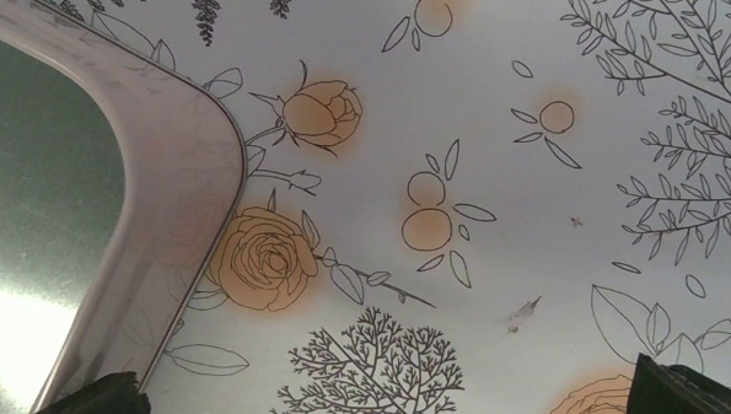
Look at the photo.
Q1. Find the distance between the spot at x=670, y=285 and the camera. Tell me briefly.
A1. The spot at x=670, y=285 sits about 13.2 centimeters away.

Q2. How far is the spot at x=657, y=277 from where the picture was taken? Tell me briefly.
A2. I'd estimate 13.1 centimeters.

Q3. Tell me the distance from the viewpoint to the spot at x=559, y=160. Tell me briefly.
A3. 12.9 centimeters from the camera.

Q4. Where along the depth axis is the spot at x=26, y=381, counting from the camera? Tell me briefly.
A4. Close to 13.9 centimeters.

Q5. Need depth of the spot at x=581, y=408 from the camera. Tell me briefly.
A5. I'd estimate 13.6 centimeters.

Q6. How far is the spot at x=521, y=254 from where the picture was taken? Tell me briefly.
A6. The camera is 13.3 centimeters from the spot at x=521, y=254.

